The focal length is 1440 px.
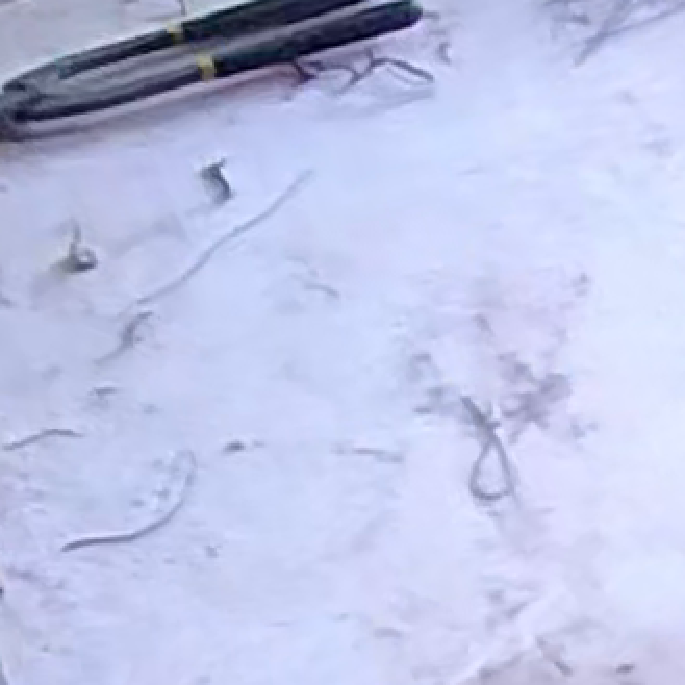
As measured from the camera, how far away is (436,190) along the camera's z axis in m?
0.676

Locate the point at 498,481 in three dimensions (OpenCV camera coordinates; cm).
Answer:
(6.4, 5.7, 58.0)

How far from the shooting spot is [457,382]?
2.003 ft

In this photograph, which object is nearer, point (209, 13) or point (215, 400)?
point (215, 400)

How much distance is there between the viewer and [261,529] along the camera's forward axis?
56.7cm

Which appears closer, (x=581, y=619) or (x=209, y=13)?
(x=581, y=619)

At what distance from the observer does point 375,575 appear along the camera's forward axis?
0.556 metres

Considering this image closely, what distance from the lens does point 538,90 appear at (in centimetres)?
70.8

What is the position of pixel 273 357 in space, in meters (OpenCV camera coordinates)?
(-0.029, 0.006, 0.612)

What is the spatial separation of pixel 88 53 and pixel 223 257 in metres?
0.125

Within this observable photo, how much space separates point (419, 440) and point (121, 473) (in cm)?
12.1

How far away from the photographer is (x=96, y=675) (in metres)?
0.527

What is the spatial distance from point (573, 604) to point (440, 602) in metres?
0.053

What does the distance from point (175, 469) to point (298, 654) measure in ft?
0.303

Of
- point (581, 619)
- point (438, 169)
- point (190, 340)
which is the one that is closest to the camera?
point (581, 619)

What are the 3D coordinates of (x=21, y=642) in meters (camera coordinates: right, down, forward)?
(-0.118, 0.110, 0.530)

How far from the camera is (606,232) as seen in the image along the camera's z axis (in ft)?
2.196

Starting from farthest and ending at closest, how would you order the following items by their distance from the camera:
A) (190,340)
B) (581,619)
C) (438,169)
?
(438,169)
(190,340)
(581,619)

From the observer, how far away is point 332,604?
54.9 centimetres

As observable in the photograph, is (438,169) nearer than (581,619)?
No

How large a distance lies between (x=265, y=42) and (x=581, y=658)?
334 mm

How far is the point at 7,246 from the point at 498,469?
0.229m

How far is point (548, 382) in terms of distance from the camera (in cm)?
61.4
